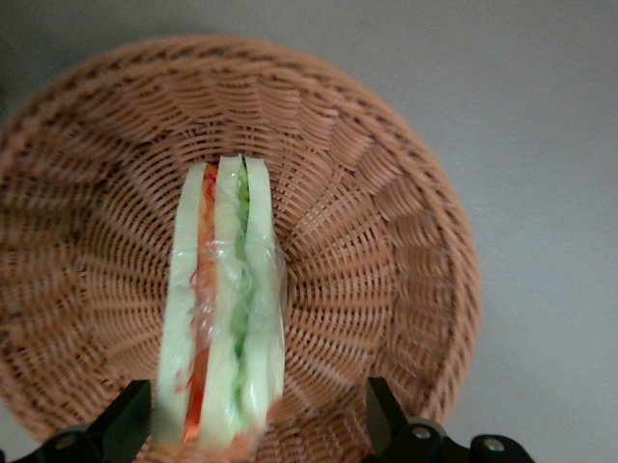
(1) Do you see a sandwich anywhere? Return a boolean.
Solution: True
